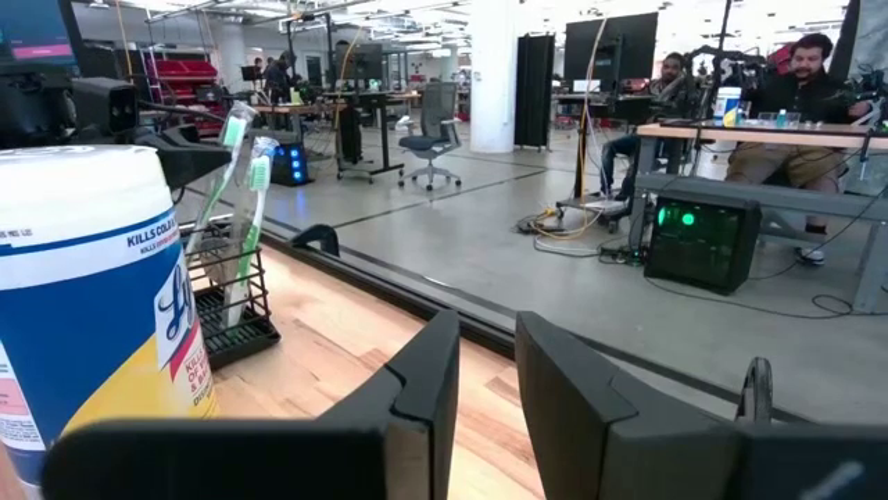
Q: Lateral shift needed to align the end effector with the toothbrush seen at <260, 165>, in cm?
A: 17.2 cm to the left, approximately.
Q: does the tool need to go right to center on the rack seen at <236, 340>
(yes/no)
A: no
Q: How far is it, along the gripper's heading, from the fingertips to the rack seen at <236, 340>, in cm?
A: About 27.8 cm along the axis.
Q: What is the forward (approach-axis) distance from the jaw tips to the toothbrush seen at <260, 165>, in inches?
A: Close to 11.5 in.
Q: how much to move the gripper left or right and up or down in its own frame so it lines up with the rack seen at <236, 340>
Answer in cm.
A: You'd move 21.4 cm to the left and 17.8 cm down.
